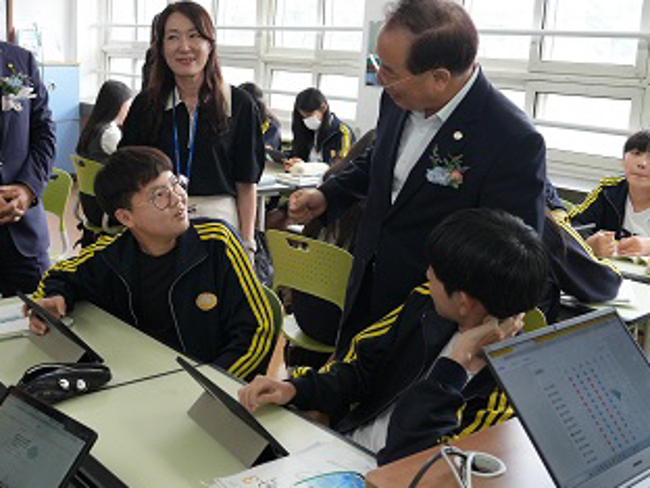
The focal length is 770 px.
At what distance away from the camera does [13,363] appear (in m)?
1.72

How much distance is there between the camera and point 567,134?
5.29 meters

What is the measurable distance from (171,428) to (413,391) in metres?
0.46

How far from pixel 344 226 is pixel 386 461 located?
1.68 metres

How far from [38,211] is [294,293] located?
3.11 feet

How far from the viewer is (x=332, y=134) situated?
563 cm

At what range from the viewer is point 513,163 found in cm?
190

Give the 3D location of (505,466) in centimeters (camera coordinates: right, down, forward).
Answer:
(27, 34, 127)

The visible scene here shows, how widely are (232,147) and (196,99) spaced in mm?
219

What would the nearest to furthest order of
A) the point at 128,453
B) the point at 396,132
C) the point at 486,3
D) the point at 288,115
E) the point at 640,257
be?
1. the point at 128,453
2. the point at 396,132
3. the point at 640,257
4. the point at 486,3
5. the point at 288,115

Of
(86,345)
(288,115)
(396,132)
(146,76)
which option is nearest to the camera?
(86,345)

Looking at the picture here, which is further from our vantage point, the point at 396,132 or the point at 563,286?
the point at 563,286

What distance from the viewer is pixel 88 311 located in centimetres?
207

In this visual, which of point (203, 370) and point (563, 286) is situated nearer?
point (203, 370)

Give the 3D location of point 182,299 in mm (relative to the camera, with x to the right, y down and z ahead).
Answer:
(-385, 148, 2050)

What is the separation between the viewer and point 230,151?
277 cm

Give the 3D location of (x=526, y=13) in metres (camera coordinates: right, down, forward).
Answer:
(1.33, -1.55, 5.34)

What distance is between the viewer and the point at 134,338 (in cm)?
191

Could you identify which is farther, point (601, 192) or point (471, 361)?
point (601, 192)

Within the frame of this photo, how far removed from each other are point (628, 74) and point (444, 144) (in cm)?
336

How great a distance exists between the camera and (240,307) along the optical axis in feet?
6.74

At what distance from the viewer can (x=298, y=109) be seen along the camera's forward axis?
5490 millimetres

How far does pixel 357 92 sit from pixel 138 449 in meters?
5.21
